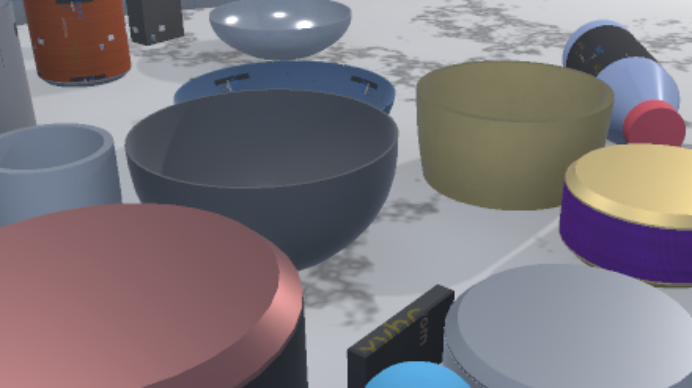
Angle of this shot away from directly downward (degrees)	65
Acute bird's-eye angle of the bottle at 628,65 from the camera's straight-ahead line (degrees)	4
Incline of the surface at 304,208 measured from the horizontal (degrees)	85
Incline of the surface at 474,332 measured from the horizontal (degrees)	0
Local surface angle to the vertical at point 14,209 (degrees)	1
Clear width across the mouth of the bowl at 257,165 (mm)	112
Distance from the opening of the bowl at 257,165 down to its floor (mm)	52
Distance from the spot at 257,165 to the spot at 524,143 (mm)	130
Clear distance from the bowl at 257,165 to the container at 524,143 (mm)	42
